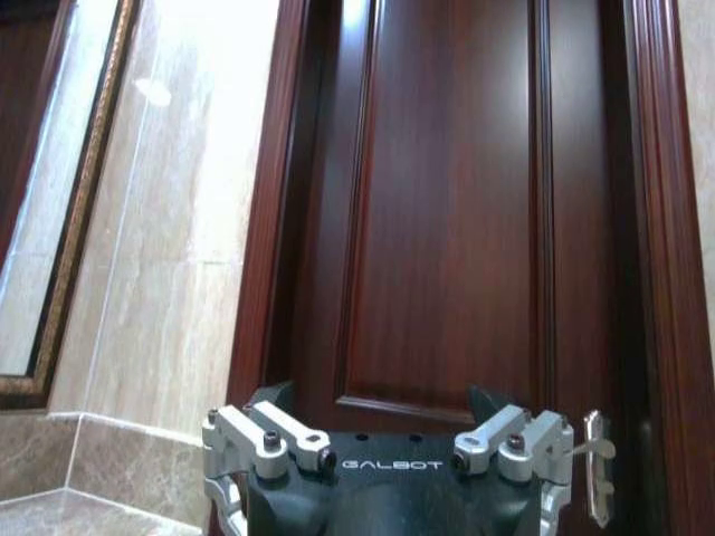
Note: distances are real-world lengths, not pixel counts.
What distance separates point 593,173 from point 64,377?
1201mm

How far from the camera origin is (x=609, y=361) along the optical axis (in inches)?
26.91

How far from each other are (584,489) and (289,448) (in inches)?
27.89

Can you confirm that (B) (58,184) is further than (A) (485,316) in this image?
Yes

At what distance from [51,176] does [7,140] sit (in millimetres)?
287

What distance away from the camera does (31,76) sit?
3.981 ft

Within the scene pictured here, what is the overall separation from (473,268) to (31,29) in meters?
1.71

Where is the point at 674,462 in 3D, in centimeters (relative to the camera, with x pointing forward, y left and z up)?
(54.0, -46.1, -21.4)

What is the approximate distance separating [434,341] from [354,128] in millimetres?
449

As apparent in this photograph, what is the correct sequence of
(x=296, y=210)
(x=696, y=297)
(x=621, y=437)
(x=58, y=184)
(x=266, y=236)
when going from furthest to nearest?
(x=58, y=184) > (x=296, y=210) > (x=266, y=236) > (x=621, y=437) > (x=696, y=297)

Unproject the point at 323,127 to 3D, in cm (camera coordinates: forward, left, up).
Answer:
(95.2, 10.6, 28.1)

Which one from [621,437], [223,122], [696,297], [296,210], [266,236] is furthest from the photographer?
[223,122]

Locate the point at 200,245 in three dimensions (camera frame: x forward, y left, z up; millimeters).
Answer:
(867, 391, 47)

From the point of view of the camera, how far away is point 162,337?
0.83m

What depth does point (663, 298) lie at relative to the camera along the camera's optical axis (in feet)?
1.93

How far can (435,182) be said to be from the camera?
851mm

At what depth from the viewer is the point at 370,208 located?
87.6 cm

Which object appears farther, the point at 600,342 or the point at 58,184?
the point at 58,184

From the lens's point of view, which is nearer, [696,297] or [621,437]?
[696,297]

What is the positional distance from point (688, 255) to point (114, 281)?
3.907 ft

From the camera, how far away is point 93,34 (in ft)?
3.94

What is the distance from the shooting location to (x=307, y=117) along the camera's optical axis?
92.0 centimetres

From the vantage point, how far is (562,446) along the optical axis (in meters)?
0.15
